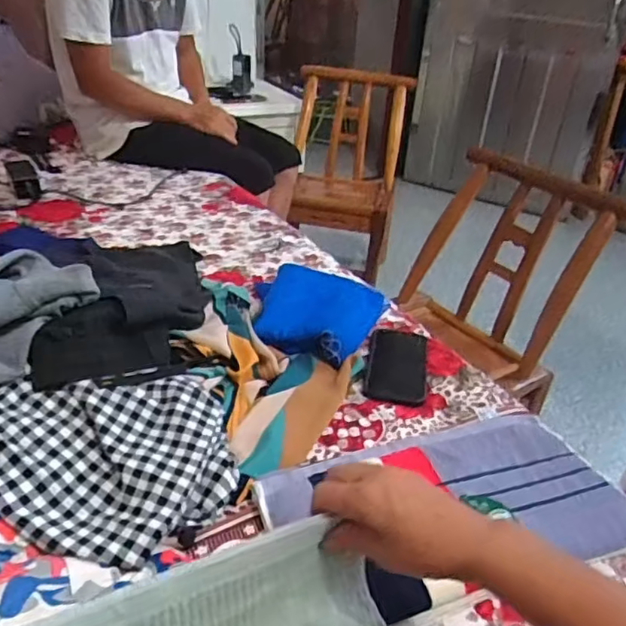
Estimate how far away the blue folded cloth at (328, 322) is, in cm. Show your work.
Endpoints: (257, 289), (376, 325)
Actual span ≈ 18.4 cm
Span in the image = √((376 − 257)² + (325 − 289)²) = 124 px
Focal length ≈ 600 px
Depth = focal length × actual span / span in the image = 600 × 18.4 / 124 = 89.0 cm
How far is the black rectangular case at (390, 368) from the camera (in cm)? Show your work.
Endpoints: (394, 330), (394, 404)
Actual span ≈ 10.4 cm
Span in the image = 404 − 330 = 74 px
Depth = focal length × actual span / span in the image = 600 × 10.4 / 74 = 84.3 cm
